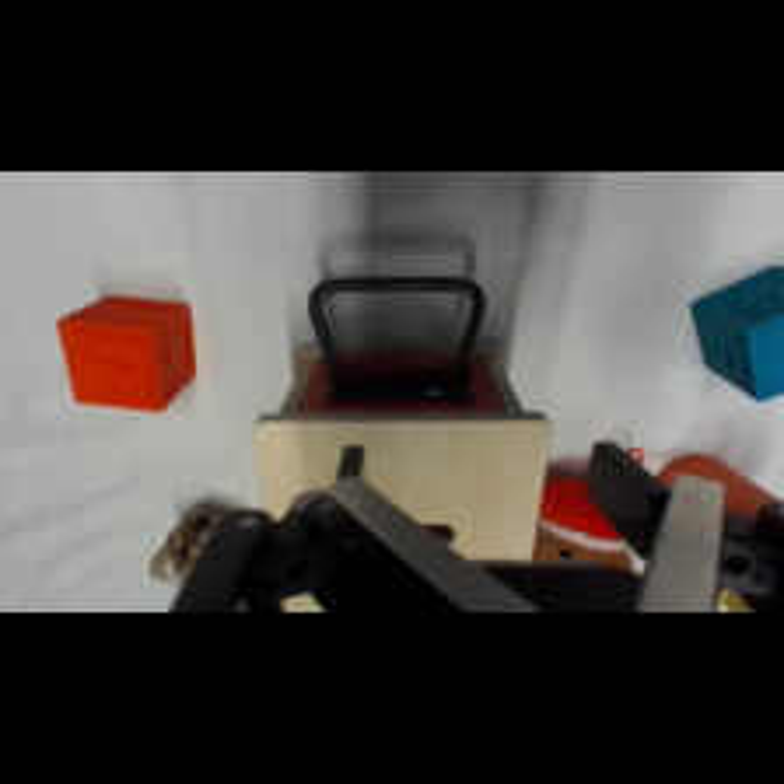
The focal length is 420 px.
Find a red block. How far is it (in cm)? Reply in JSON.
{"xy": [127, 351], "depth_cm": 26.2}
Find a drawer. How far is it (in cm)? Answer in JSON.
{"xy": [400, 376], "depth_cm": 25.9}
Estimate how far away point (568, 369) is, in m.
0.322
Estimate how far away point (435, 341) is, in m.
0.311
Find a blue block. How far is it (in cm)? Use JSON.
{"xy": [750, 330], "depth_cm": 25.6}
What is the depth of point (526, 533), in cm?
24.8
